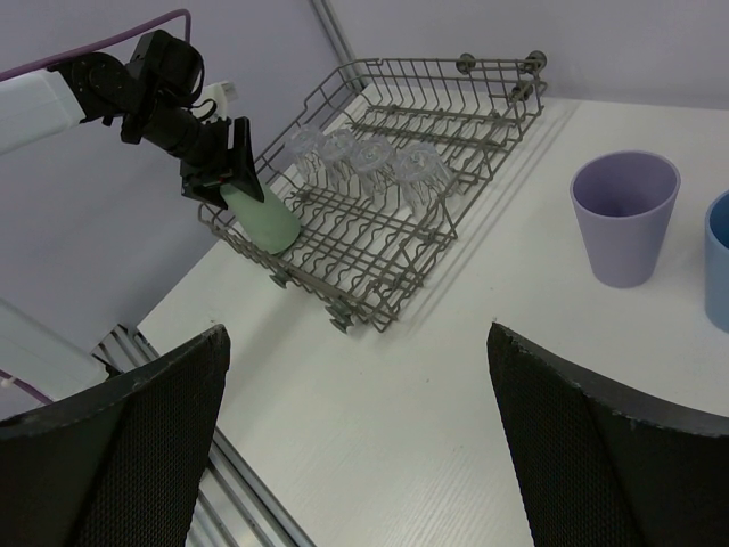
remaining TCP advance to the blue cup seen at (718, 217): 18.5 cm
the blue cup seen at (718, 217) horizontal side vs hand: right
